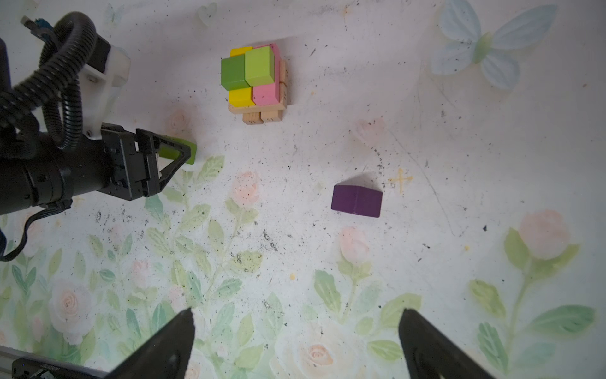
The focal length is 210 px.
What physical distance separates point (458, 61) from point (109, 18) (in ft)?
1.798

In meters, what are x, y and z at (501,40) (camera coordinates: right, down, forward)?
(0.216, -0.158, 0.225)

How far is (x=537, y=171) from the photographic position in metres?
0.214

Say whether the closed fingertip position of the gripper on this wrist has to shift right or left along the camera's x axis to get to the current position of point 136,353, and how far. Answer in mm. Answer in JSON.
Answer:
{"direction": "left", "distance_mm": 52}

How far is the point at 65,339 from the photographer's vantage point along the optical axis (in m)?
0.383

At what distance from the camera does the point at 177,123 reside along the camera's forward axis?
32.9 cm

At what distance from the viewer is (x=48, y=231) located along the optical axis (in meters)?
0.399

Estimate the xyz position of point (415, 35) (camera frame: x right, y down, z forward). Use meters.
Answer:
(0.137, -0.179, 0.246)

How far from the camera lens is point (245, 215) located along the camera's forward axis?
296 millimetres

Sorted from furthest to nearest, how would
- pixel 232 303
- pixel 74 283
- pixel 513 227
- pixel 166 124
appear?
pixel 74 283 > pixel 166 124 > pixel 232 303 > pixel 513 227

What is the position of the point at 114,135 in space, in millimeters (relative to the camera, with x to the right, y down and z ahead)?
(-174, -59, 202)

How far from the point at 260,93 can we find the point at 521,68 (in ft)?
0.905

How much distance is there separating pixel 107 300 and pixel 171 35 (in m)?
0.420

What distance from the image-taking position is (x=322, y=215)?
26.8cm

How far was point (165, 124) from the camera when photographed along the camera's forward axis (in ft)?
1.098

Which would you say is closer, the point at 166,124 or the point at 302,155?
the point at 302,155

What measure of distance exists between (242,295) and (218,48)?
33.5cm

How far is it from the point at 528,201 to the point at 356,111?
198 mm

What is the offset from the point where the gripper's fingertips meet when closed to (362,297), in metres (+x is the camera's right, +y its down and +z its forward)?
(0.079, 0.057, 0.160)

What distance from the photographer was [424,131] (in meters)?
0.241

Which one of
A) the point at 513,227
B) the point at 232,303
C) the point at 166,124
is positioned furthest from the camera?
the point at 166,124

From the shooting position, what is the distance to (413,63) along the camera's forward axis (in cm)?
24.6

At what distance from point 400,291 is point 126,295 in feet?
1.360

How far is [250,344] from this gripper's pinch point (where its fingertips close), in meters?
0.244

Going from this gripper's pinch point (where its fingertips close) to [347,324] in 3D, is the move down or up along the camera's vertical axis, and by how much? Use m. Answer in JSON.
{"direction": "down", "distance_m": 0.090}
